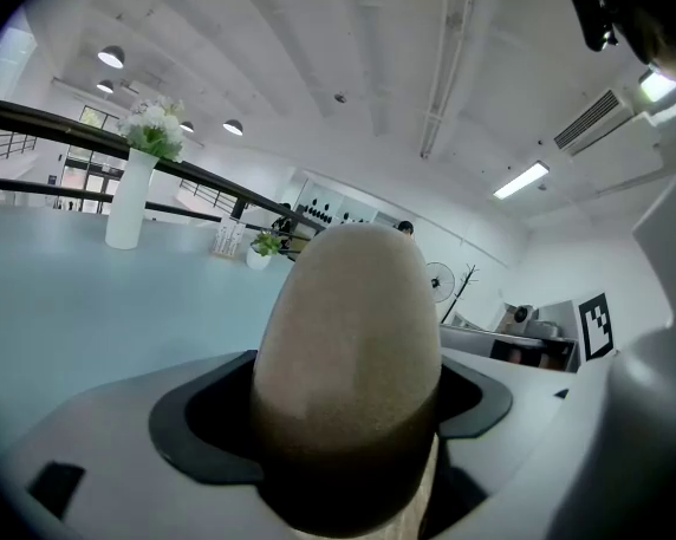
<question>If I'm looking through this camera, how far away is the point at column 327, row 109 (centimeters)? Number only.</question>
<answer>309.1</answer>
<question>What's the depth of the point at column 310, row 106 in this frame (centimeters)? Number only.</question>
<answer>307.2</answer>
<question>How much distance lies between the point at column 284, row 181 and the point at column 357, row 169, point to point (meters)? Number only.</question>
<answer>1.849</answer>
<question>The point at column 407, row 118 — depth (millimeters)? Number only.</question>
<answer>2483</answer>
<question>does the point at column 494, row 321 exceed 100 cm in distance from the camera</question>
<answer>yes</answer>
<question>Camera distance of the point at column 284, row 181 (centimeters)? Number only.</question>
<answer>403.6</answer>
